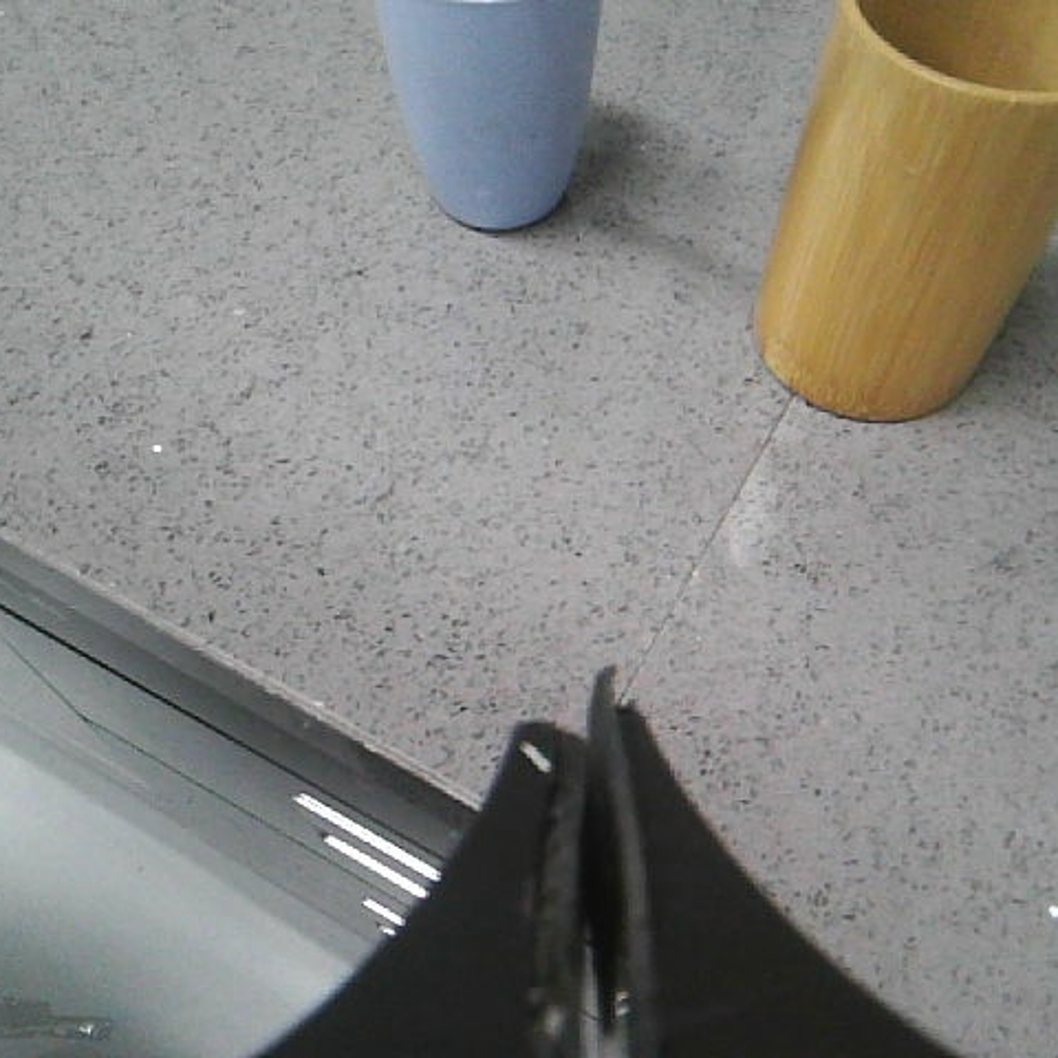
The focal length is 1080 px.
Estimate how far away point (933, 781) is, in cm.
30.7
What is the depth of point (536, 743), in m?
0.107
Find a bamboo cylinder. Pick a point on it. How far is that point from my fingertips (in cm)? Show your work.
Where the fingertips would meet: at (589, 801), depth: about 11.7 cm
Bamboo cylinder: at (962, 115), depth: about 27.1 cm
Ahead = object depth - fingertip depth = 27.1 - 11.7 = 15.4 cm
Right of the fingertips: about 9.6 cm
Down from the fingertips: about -12.8 cm
Straight-line distance = sqrt(ahead^2 + right^2 + down^2) = sqrt(15.4^2 + 9.6^2 + (-12.8)^2) = 22.2 cm
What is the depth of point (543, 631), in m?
0.330
